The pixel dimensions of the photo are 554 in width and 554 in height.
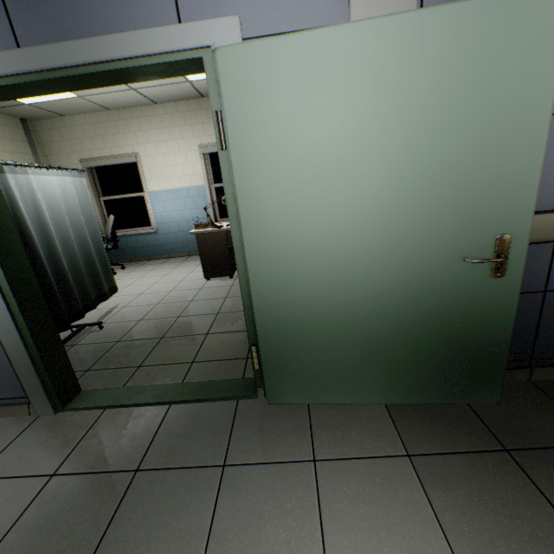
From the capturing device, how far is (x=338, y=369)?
1736 millimetres

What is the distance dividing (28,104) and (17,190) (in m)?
3.92

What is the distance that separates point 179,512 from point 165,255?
6203 mm

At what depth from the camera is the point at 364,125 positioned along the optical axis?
4.23 feet

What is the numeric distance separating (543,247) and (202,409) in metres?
2.37

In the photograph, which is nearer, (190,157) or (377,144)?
(377,144)

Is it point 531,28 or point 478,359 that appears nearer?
point 531,28

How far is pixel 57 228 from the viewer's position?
3109 millimetres

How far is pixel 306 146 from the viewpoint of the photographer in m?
1.35

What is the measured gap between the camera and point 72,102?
5.17 metres

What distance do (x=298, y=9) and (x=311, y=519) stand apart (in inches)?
91.9

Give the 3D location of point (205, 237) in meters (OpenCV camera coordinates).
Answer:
(-1.16, -0.64, 4.51)

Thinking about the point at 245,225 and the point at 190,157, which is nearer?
the point at 245,225

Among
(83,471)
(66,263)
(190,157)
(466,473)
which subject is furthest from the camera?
(190,157)

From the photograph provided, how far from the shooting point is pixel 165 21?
1.31 metres

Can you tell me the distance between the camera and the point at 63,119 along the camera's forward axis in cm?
596

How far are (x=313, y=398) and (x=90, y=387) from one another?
188 centimetres

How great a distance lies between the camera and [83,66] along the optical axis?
137 centimetres

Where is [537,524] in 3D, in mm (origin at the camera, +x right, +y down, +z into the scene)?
(1077, 1020, 1144)

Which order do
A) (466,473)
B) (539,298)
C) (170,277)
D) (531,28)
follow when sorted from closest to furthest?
(531,28) → (466,473) → (539,298) → (170,277)

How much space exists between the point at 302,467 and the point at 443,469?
707mm

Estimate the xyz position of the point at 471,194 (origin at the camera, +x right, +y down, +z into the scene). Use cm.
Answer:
(94, -40, 133)

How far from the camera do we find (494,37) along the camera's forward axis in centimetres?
114
